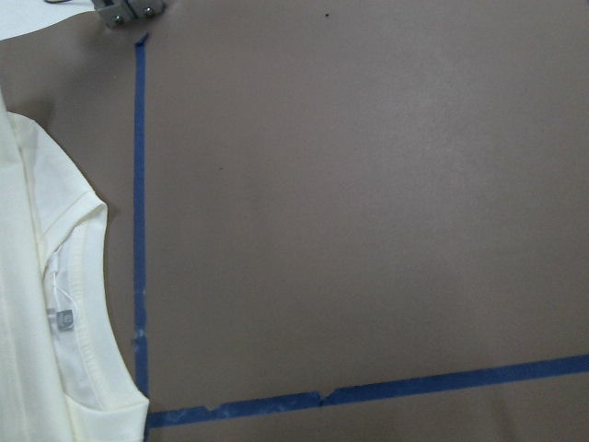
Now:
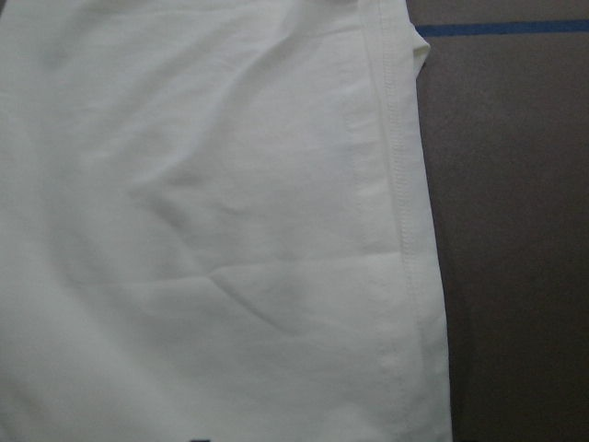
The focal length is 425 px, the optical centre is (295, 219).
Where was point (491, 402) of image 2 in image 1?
out of view
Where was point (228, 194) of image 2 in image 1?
out of view
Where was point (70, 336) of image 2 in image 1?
out of view
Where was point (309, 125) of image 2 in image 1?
out of view
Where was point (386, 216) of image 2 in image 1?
out of view
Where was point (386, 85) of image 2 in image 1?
out of view
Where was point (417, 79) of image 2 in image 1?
out of view
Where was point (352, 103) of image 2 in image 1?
out of view
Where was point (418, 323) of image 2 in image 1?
out of view
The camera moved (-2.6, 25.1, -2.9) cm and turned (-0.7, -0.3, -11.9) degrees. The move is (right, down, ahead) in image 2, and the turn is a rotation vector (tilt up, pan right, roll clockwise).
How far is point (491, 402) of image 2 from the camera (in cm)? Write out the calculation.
Match in image 1: out of view, so can't triangulate
Estimated depth ≈ 21.4 cm
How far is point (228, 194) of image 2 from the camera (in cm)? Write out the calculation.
Match in image 1: out of view, so can't triangulate
Estimated depth ≈ 27.1 cm
